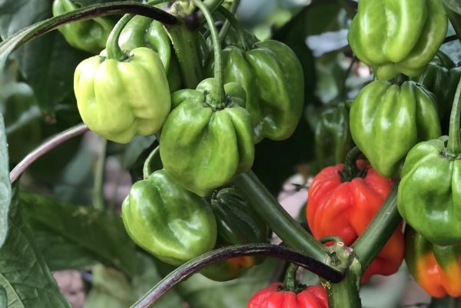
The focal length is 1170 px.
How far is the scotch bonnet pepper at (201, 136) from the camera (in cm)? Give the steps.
Edges: (207, 78), (207, 195)
Real span ≈ 5.0 cm
Span in pixels = 195 − 78 = 117 px
Depth = focal length × real span / span in pixels = 1170 × 5.0 / 117 = 50.0 cm
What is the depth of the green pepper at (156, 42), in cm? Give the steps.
Edges: (121, 32), (182, 85)
Real span ≈ 3.7 cm
Span in pixels = √((182 − 121)² + (85 − 32)²) = 81 px
Depth = focal length × real span / span in pixels = 1170 × 3.7 / 81 = 53.4 cm
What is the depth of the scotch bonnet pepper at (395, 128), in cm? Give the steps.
Edges: (359, 150), (429, 91)
Real span ≈ 4.2 cm
Span in pixels = √((429 − 359)² + (150 − 91)²) = 92 px
Depth = focal length × real span / span in pixels = 1170 × 4.2 / 92 = 53.4 cm
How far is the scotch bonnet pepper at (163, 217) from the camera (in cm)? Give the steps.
Edges: (129, 190), (213, 249)
Real span ≈ 4.8 cm
Span in pixels = √((213 − 129)² + (249 − 190)²) = 103 px
Depth = focal length × real span / span in pixels = 1170 × 4.8 / 103 = 54.5 cm
